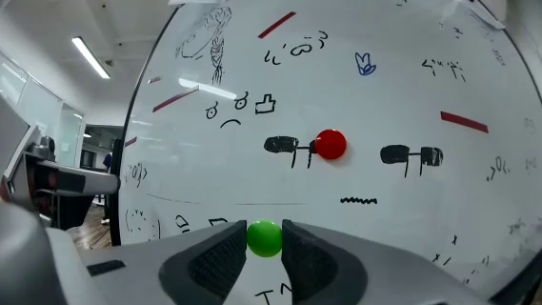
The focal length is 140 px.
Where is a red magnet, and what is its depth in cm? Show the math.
Pixel: (331, 144)
Edges: (314, 144), (346, 144)
Apparent span = 346 - 314 = 32 px
True span ≈ 3.0 cm
Distance = focal length × true span / apparent span = 140 × 3.0 / 32 = 13.1 cm
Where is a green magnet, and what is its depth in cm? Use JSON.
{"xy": [265, 237], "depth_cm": 10.1}
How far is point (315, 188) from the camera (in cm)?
13.2
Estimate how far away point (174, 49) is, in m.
0.279
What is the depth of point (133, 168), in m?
0.236
